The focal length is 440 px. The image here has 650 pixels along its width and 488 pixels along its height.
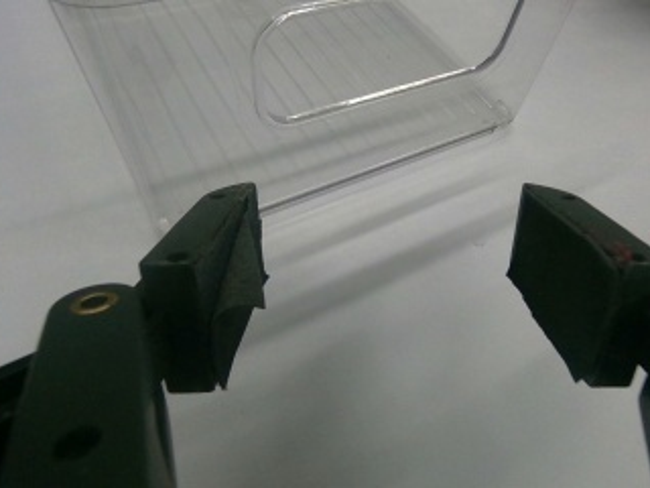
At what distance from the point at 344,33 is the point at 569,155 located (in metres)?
0.123

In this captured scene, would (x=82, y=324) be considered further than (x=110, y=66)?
No

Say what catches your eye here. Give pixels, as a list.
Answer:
- clear tray (344,112)

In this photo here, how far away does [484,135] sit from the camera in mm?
187

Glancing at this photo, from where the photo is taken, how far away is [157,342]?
77mm

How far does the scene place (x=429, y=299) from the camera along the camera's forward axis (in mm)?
142

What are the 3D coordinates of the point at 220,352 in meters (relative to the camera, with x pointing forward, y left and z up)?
(0.083, 0.019, -0.020)

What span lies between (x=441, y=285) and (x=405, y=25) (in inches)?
6.06

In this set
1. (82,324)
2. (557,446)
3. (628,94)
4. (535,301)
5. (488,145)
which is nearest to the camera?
(82,324)

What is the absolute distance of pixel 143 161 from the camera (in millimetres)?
166

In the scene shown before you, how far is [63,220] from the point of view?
151mm

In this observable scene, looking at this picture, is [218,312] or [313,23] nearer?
[218,312]

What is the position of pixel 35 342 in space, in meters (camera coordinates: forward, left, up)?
(0.129, 0.079, -0.027)

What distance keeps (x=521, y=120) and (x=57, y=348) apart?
0.639 ft

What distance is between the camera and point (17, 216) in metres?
0.151

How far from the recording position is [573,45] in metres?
0.232

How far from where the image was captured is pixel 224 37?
21.0 cm
